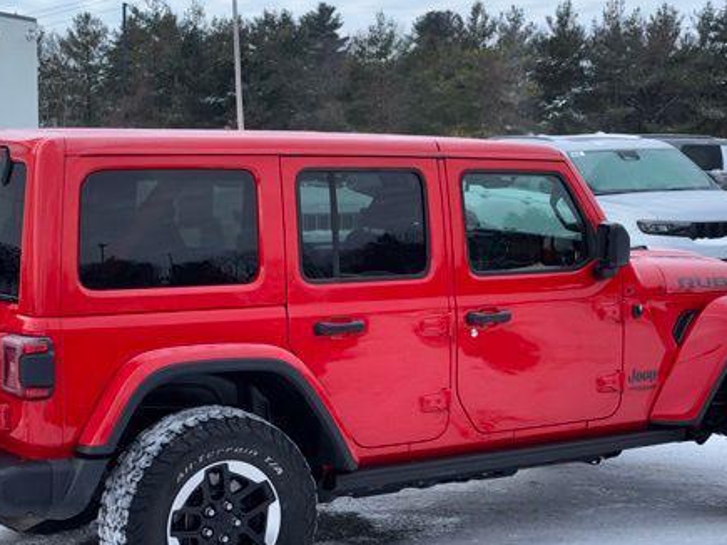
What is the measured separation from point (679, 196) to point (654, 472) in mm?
5656

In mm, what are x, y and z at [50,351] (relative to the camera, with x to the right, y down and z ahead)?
(-1017, 258, 3953)

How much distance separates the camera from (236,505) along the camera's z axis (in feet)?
13.9

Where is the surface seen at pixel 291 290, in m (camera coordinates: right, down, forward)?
(-0.26, 0.06, 4.48)

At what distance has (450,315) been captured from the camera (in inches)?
190

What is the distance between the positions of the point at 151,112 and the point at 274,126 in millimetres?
6204

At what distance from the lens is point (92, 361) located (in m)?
4.04

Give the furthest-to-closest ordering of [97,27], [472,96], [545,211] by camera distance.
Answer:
[97,27] → [472,96] → [545,211]

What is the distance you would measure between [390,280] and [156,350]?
1023 mm

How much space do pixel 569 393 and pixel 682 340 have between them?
74 centimetres

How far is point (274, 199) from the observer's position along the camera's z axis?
4483 mm

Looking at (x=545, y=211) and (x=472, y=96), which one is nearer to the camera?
(x=545, y=211)

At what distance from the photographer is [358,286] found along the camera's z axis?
465cm

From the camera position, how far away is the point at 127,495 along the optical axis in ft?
13.2

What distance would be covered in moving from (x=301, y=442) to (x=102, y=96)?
205 ft

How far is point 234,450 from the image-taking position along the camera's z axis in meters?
4.19

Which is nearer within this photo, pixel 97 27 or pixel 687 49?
pixel 687 49

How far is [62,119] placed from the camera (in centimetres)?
6649

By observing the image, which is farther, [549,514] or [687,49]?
[687,49]

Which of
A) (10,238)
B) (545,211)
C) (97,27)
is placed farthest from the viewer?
(97,27)

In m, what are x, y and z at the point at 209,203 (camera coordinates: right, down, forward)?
(-0.55, -0.25, 4.38)

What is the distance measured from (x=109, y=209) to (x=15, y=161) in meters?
0.38

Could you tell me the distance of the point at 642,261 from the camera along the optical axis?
18.4 ft
